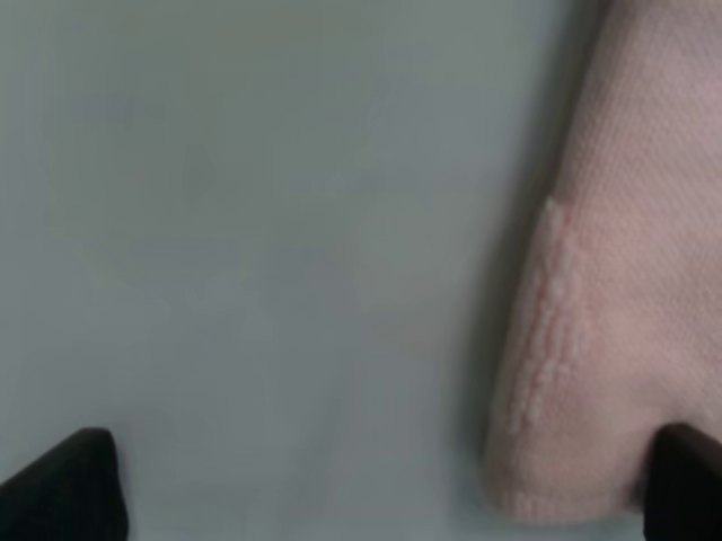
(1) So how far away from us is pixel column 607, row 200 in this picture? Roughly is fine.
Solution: 98 millimeters
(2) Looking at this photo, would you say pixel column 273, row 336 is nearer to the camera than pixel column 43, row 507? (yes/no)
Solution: no
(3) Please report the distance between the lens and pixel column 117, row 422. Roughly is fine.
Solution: 126 millimeters
